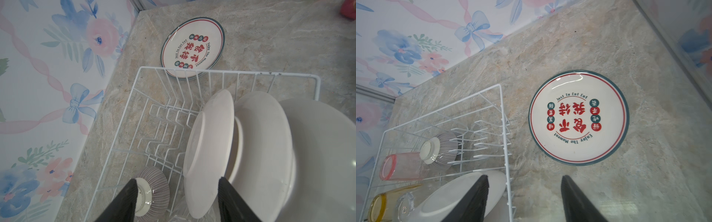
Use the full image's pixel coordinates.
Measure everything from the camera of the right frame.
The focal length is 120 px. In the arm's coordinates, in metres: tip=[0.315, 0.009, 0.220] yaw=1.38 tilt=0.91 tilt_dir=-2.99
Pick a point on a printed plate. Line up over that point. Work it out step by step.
Printed plate: at (578, 117)
Where the gripper would land: (560, 169)
Offset right in the picture ~ 0.053 m
Offset up in the picture ~ 0.102 m
Picture right, in the arm's axes = (cos(yaw), sin(yaw)) = (cos(1.38), sin(1.38)) = (0.190, 0.982)
Picture up, in the arm's axes = (-sin(yaw), cos(yaw)) = (-0.982, 0.190)
Move = offset right * picture right + offset up * picture up = 0.053 * (0.190, 0.982) + 0.102 * (-0.982, 0.190) = (-0.090, 0.071) m
Target = tip + move = (0.315, 0.009) + (-0.090, 0.071) = (0.225, 0.080) m
Distance to move = sqrt((-0.090)**2 + 0.071**2) = 0.115 m
Lined up before moving (within 0.02 m)? 0.115 >= 0.02, so no
